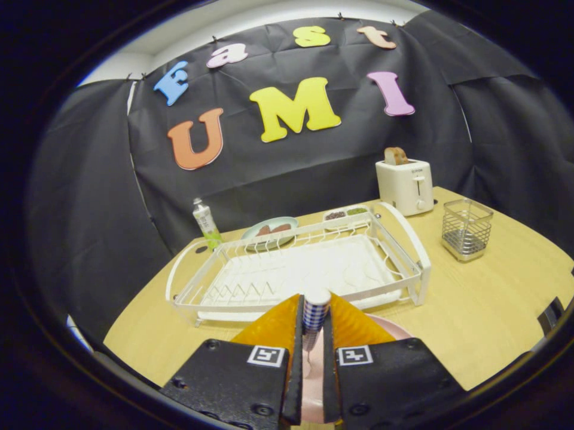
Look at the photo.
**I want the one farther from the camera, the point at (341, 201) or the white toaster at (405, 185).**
The point at (341, 201).

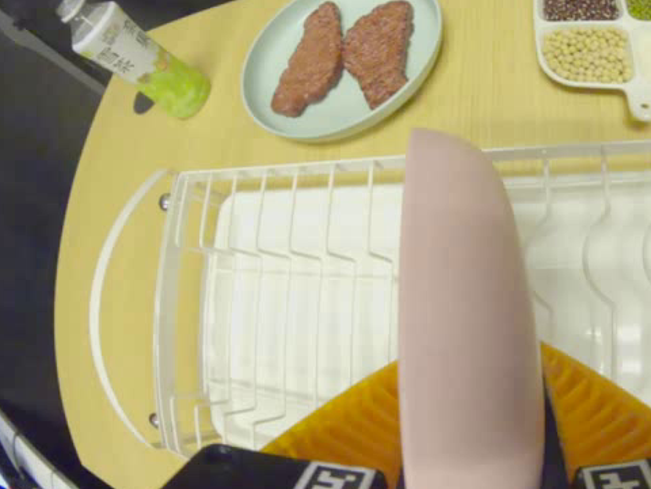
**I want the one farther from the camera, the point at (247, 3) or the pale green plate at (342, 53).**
The point at (247, 3).

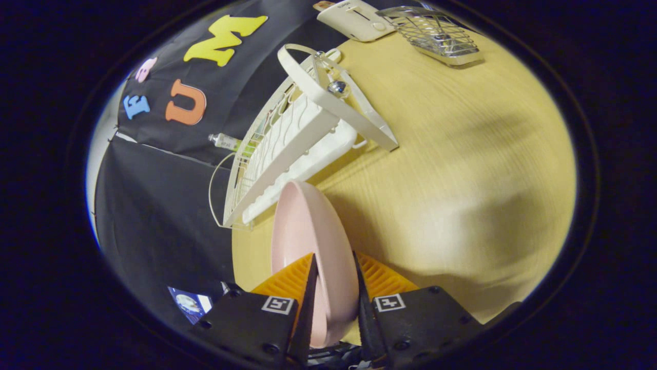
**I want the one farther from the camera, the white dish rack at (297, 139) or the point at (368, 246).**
The point at (368, 246).

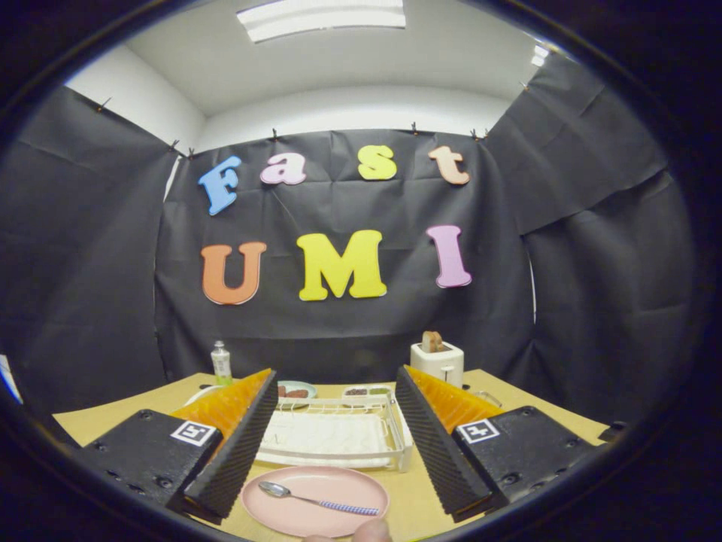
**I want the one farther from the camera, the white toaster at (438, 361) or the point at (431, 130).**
The point at (431, 130).

